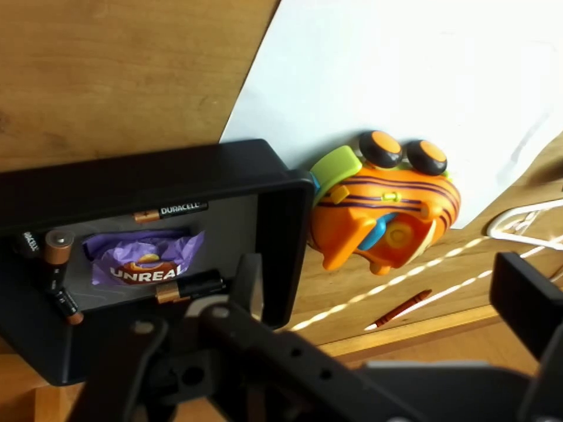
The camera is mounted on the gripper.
Moving a pointer leftward across the image, is the purple packet @ (143, 257) reached after the orange toy car @ (386, 210)?
yes
Suppose the picture is reflected across a vertical line. Would the orange toy car @ (386, 210) then sit to the left or right of the purple packet @ (143, 257)?
left
